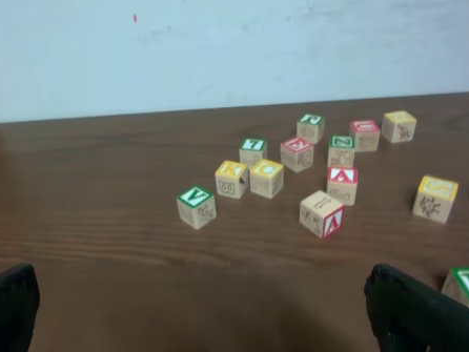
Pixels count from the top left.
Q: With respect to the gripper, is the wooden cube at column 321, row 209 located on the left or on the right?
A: The wooden cube at column 321, row 209 is positioned to the gripper's right.
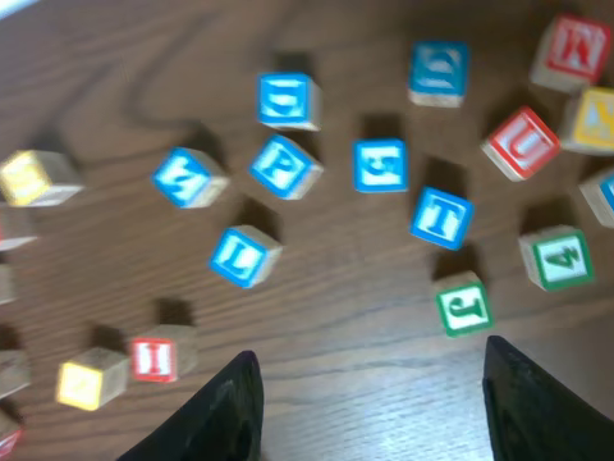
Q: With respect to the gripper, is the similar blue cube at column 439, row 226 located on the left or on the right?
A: The similar blue cube at column 439, row 226 is positioned to the gripper's right.
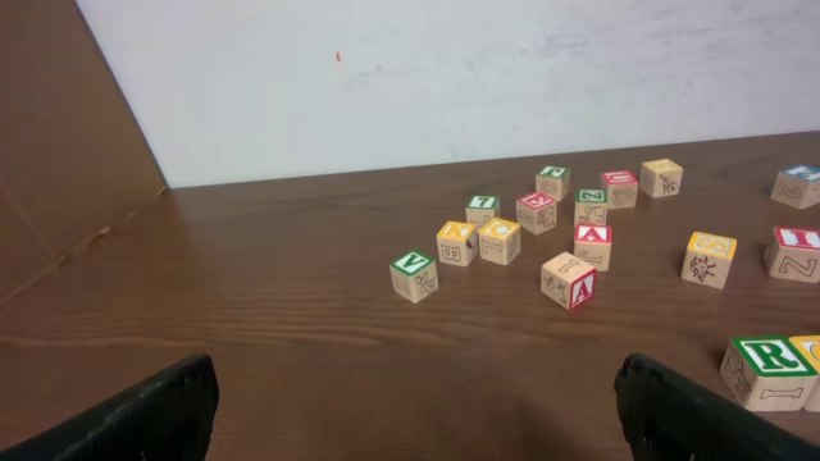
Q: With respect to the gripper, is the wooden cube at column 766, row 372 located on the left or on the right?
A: The wooden cube at column 766, row 372 is positioned to the gripper's right.
